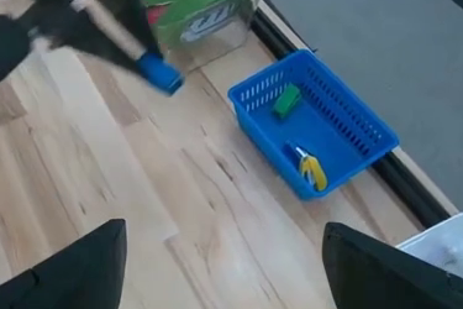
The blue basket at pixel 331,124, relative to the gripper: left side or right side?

right

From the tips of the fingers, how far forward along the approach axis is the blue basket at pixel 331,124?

roughly 36.6 cm

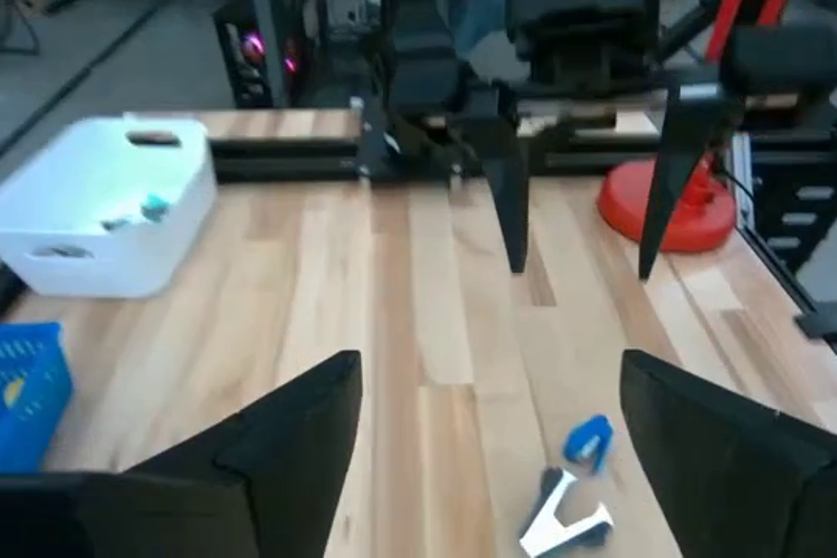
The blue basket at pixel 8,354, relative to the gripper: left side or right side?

left

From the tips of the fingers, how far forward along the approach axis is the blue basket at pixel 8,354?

roughly 22.4 cm

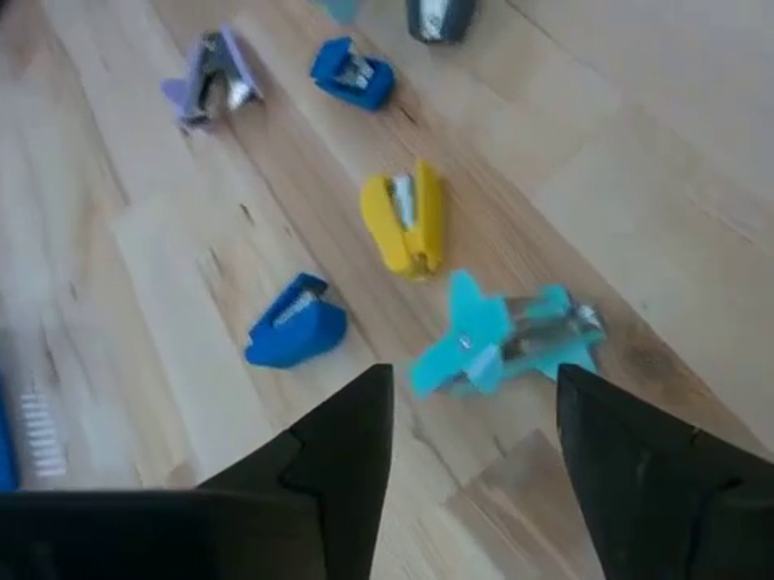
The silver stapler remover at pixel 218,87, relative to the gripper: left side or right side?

left

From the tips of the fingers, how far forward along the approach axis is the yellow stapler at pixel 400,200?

roughly 8.4 cm

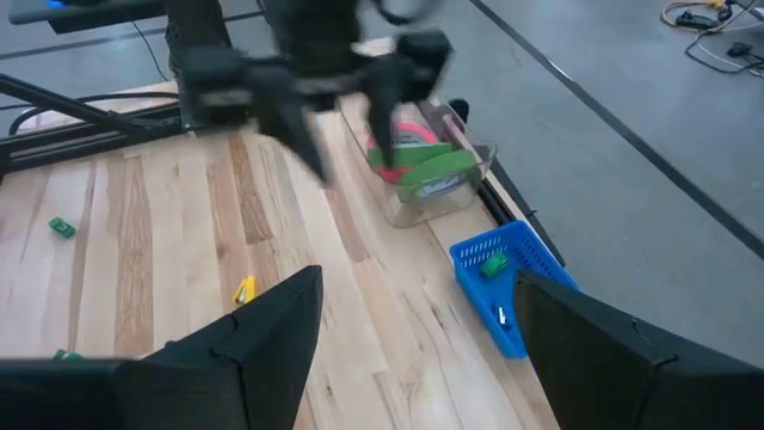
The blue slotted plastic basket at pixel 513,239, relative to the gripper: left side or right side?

right

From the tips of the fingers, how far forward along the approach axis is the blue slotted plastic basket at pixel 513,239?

roughly 38.1 cm

